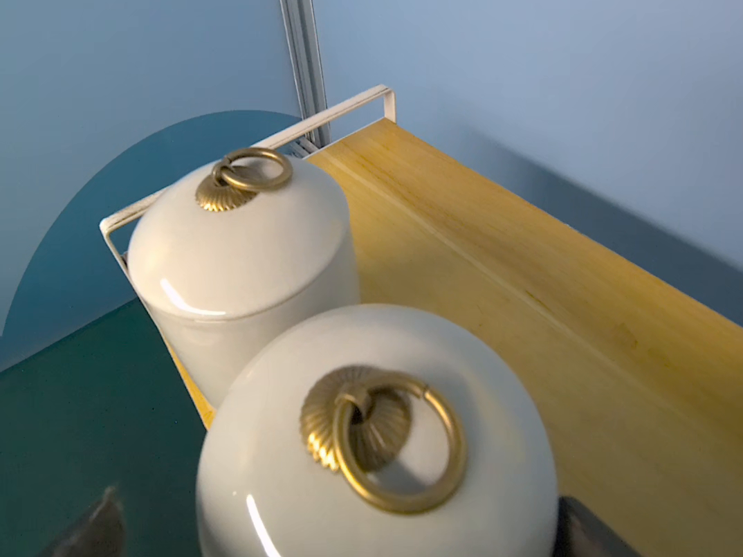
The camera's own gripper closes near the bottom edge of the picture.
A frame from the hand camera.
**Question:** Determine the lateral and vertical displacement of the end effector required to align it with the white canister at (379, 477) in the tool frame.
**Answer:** Go 0.9 cm right and 2.0 cm up.

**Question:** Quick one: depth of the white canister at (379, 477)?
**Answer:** Looks like 8.3 cm.

